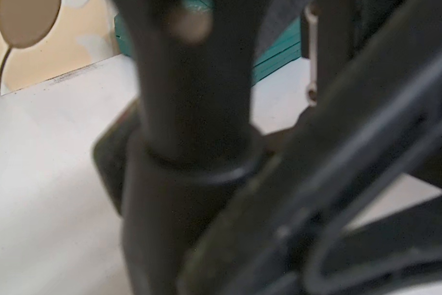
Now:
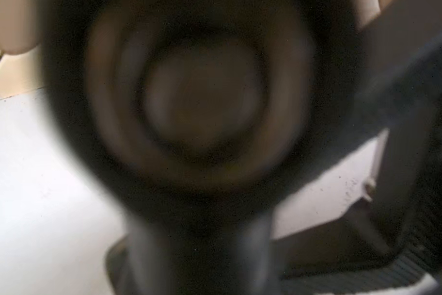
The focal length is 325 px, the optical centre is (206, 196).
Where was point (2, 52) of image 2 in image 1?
[10, 46]
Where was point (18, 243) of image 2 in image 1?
[33, 222]
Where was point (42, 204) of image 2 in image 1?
[54, 185]
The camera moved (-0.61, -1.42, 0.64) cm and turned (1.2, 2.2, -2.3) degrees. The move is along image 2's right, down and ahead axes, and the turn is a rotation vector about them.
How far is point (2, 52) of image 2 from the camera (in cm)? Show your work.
Same point in image 1: (10, 46)
Lens distortion: small, but non-square pixels can throw off triangulation
Estimated depth: about 42.0 cm
